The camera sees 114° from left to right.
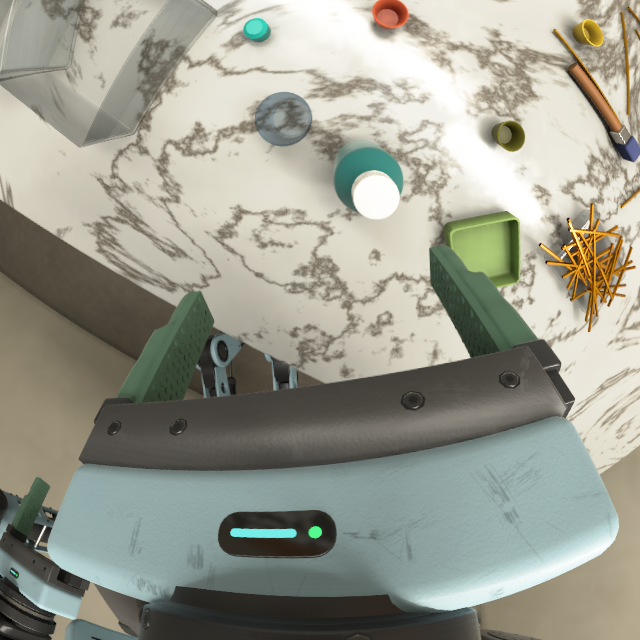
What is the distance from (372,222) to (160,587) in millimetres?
362

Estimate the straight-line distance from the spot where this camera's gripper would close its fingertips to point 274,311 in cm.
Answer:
28.5

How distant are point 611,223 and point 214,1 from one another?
0.568 m

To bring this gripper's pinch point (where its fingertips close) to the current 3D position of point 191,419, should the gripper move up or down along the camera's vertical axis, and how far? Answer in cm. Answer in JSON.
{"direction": "down", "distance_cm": 3.9}

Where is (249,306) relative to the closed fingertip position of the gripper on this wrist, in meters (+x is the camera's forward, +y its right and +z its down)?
(0.276, -0.093, -0.002)

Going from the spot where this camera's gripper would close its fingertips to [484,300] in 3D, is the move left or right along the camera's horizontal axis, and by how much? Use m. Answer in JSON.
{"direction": "right", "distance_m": 0.058}

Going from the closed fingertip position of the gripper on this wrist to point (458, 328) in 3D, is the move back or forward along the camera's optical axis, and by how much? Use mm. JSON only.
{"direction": "back", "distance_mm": 37}

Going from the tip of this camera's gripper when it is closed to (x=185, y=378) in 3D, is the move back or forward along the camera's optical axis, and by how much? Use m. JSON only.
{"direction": "back", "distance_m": 0.029}

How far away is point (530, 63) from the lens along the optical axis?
21.8 cm

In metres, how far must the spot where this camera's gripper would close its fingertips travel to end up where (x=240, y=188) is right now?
0.241

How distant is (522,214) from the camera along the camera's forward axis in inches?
12.85

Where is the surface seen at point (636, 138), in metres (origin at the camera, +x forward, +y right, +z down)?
(0.231, 0.428, -0.245)

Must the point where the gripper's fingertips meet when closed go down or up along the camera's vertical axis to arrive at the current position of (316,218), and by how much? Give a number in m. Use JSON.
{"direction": "up", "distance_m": 0.098}

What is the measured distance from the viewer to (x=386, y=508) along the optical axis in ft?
0.138

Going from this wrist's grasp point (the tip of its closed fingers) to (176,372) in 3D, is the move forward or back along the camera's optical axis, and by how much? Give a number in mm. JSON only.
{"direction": "back", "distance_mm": 34}

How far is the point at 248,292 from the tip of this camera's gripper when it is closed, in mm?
279

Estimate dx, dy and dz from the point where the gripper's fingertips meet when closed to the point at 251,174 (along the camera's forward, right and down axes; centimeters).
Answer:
(17.3, -7.3, -14.4)

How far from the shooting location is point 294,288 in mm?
408

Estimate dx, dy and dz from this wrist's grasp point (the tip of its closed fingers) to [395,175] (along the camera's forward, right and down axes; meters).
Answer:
(0.065, 0.058, -0.090)

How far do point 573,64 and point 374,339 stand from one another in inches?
17.95
